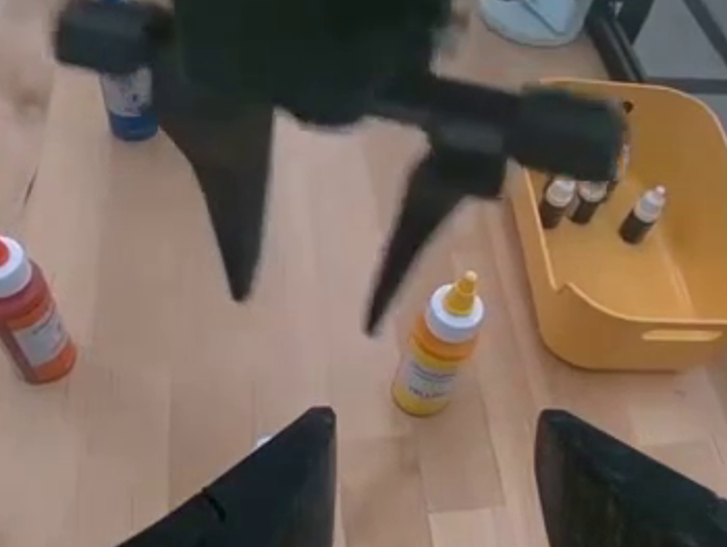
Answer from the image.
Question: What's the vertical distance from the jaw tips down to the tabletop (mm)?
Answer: about 263 millimetres

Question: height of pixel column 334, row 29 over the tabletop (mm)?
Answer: about 271 millimetres

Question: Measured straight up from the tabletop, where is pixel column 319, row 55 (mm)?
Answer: about 265 millimetres

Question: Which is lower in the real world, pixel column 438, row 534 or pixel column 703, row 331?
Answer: pixel column 438, row 534

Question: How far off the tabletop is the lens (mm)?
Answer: about 363 millimetres

